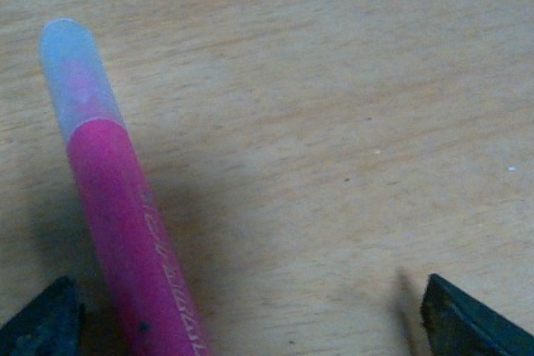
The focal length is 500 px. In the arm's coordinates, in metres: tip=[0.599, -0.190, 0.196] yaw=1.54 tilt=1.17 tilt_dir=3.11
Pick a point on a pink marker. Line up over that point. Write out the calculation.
Pink marker: pixel (146, 284)
Where the gripper would land: (241, 315)
Offset right in the image ~ -0.020 m
Offset up in the image ~ 0.000 m
Image right, in the arm's axes = (cos(yaw), sin(yaw)) = (cos(1.54), sin(1.54)) = (0.031, 1.000)
Image up, in the arm's axes = (-sin(yaw), cos(yaw)) = (-1.000, 0.031)
Move = offset right * image right + offset up * image up = -0.020 * (0.031, 1.000) + 0.000 * (-1.000, 0.031) = (-0.001, -0.020) m
Goal = tip + move = (0.599, -0.190) + (-0.001, -0.020) = (0.598, -0.210) m
Distance to move = sqrt((-0.001)**2 + (-0.020)**2) = 0.02002 m
Lined up already (within 0.02 m)? 0.02002 >= 0.02, so no
